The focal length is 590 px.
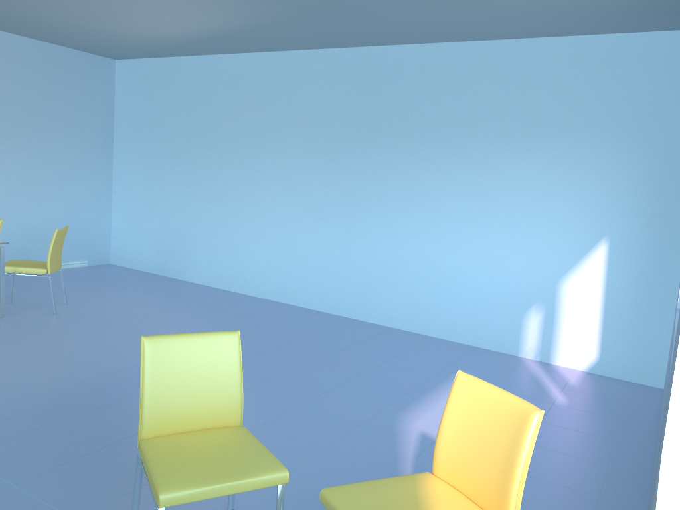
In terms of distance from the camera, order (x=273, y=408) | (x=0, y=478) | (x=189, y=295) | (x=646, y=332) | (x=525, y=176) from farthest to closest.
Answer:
(x=189, y=295)
(x=525, y=176)
(x=646, y=332)
(x=273, y=408)
(x=0, y=478)

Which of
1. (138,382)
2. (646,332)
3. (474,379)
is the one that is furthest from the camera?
(646,332)

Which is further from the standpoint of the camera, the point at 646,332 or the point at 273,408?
the point at 646,332

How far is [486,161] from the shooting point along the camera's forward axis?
15.8ft

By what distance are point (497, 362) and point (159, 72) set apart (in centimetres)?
494

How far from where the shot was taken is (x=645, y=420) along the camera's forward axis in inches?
137

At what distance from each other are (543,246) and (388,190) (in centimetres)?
142

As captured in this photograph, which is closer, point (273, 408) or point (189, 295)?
point (273, 408)

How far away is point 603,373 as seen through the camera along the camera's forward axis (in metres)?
4.29

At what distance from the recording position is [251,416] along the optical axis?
3104mm

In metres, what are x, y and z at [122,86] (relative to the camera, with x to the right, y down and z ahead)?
(-2.62, -2.03, 7.10)

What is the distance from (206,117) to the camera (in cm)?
636

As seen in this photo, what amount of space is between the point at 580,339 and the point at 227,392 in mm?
3168

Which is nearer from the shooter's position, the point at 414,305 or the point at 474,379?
the point at 474,379

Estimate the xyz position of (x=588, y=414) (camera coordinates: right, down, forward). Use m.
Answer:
(1.47, 0.95, 3.49)

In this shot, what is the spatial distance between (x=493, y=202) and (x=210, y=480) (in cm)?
362

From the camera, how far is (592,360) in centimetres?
433

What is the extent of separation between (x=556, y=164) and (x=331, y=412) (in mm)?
2655

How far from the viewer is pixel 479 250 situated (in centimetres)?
478

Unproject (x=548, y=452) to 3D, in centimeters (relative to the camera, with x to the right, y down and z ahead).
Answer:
(104, 99, 294)

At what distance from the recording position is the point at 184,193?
260 inches

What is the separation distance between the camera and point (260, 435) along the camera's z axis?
2877 mm

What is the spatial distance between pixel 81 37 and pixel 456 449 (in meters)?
5.86
